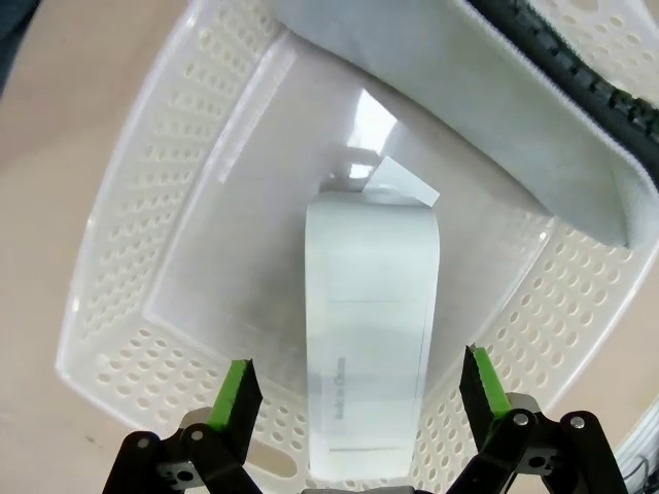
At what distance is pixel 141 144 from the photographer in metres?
0.125

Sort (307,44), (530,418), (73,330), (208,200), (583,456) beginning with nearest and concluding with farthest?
(583,456)
(530,418)
(73,330)
(307,44)
(208,200)

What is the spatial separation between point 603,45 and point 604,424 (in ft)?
0.974

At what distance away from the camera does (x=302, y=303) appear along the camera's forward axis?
21.1 centimetres

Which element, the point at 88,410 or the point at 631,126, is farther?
the point at 88,410

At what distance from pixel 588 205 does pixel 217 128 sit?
0.578 feet

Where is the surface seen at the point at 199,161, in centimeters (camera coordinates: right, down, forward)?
(-6.7, -4.7, 18.1)

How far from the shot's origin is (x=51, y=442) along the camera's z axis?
255 mm

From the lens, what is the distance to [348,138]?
188 millimetres

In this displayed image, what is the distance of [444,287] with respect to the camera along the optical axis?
206 millimetres

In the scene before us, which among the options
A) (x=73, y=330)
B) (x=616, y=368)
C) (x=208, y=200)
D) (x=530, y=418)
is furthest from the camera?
(x=616, y=368)

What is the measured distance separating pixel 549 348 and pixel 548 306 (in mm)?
25

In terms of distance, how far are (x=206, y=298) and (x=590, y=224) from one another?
20.8cm

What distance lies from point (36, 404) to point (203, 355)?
0.207 meters

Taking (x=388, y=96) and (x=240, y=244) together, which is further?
(x=240, y=244)

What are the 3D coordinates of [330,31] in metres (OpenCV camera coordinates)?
(0.000, -0.093, 0.138)

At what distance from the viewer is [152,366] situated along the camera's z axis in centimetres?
18.2

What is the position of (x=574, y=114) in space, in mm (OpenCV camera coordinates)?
(74, -41, 90)

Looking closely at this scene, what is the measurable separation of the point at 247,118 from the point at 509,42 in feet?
0.452

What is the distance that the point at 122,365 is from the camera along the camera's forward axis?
0.553 feet

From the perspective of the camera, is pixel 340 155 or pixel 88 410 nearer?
pixel 340 155

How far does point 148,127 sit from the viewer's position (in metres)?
0.123

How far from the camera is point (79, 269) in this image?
0.131 meters
